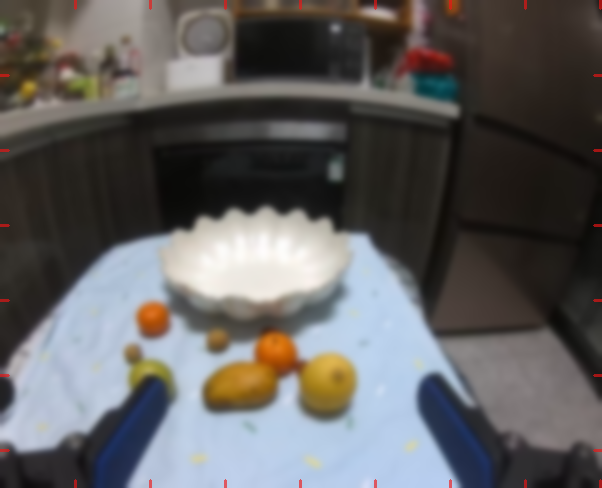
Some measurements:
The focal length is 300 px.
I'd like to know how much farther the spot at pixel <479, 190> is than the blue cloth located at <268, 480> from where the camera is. It's 628 mm farther away.
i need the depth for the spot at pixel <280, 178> Around 904 mm.
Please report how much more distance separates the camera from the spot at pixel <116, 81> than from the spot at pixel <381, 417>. I'd say 497 mm.
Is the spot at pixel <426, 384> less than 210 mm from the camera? yes
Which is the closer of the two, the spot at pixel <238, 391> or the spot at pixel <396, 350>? The spot at pixel <238, 391> is closer.
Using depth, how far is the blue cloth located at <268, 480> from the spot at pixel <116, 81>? They're about 1088 mm apart.
